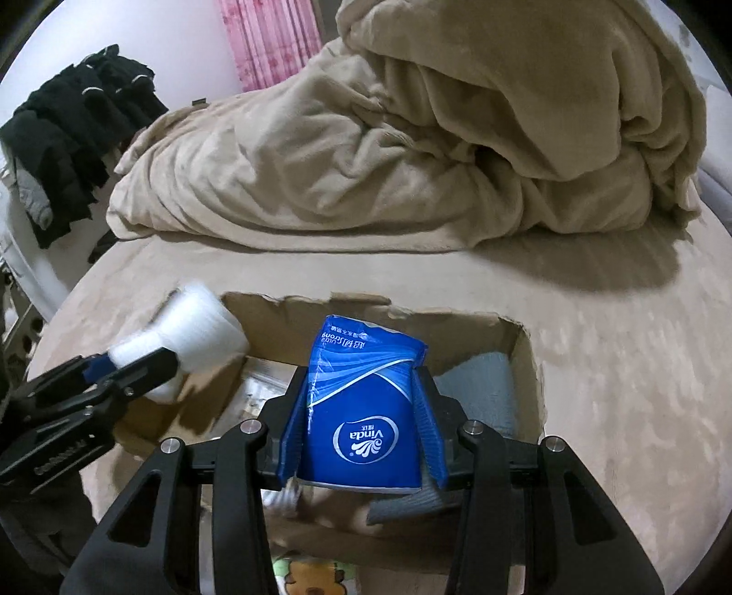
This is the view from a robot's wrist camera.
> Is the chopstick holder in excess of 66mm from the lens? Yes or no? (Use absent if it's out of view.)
absent
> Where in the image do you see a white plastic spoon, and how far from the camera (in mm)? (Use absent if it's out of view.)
absent
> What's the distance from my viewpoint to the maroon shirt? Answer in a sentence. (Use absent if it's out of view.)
absent
